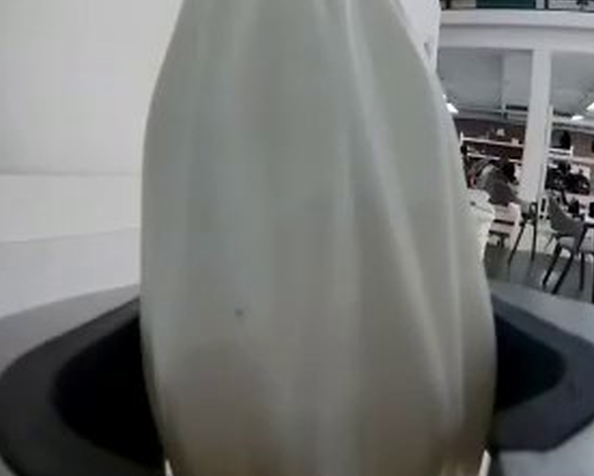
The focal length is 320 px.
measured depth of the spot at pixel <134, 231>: 1.6 ft
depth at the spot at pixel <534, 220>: 11.4 ft
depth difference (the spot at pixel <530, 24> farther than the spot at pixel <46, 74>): 8.3 ft
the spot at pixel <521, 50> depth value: 10.1 ft
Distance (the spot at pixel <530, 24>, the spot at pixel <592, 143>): 7.1 ft
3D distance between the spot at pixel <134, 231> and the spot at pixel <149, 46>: 1.0 ft
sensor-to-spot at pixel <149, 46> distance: 1.3 ft
